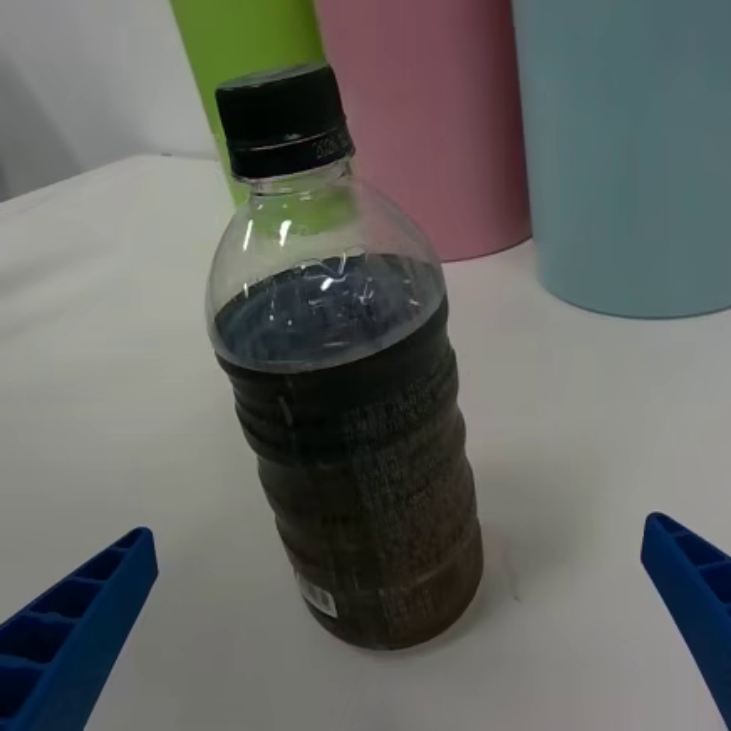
**Question:** Planning a pinch grasp on the bottle: how wide is it?
**Answer:** Looks like 6.2 cm.

**Question:** Between the light blue bin at (663, 82) and the dark label at (359, 517), what's the distance?
**Answer:** Estimated: 25.3 cm.

**Question:** Which is closer to where the photo was taken from, the dark label or the light blue bin?
**Answer:** The dark label, it seems.

